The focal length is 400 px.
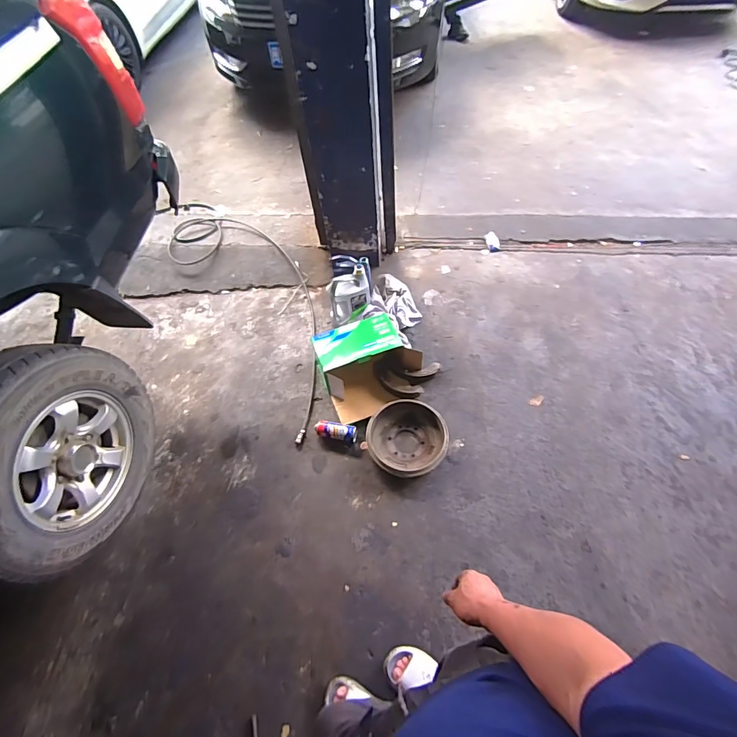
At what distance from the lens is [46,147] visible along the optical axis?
1.393 m

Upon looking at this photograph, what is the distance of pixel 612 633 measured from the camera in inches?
52.56

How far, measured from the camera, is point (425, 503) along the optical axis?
1.605m

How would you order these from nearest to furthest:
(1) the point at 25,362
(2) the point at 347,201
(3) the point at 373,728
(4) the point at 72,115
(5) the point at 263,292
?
(3) the point at 373,728
(1) the point at 25,362
(4) the point at 72,115
(2) the point at 347,201
(5) the point at 263,292

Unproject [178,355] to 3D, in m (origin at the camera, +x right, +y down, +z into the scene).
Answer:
(-1.006, -0.069, 2.135)

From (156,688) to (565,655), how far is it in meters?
1.511

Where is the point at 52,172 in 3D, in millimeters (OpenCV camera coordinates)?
(-1130, -702, 1446)

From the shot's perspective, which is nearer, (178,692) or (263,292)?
(178,692)

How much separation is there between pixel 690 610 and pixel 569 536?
410mm

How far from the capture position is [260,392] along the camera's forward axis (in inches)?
76.77

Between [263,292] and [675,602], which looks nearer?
[675,602]

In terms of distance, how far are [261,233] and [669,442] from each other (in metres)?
2.372

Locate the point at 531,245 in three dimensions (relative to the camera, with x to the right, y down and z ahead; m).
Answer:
(0.985, -0.743, 2.442)

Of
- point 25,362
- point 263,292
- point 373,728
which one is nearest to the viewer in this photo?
point 373,728

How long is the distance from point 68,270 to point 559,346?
2.255m

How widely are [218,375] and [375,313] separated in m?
0.834

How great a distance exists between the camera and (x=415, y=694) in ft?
1.973

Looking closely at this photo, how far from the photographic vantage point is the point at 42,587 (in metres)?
1.475

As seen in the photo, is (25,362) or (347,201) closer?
(25,362)

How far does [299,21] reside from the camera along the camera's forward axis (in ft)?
4.618

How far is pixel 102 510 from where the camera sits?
1.355 m

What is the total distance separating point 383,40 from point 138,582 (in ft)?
7.337

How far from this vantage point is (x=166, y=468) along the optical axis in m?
1.738
